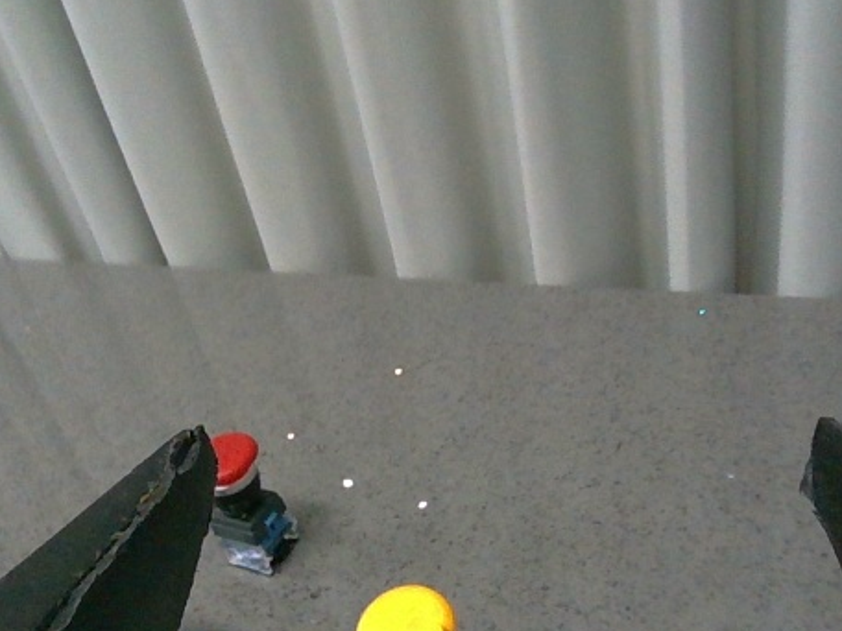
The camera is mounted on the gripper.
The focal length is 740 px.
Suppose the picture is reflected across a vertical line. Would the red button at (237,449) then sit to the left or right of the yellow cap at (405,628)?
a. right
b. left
a
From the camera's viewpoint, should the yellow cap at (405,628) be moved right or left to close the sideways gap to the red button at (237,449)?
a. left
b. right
a
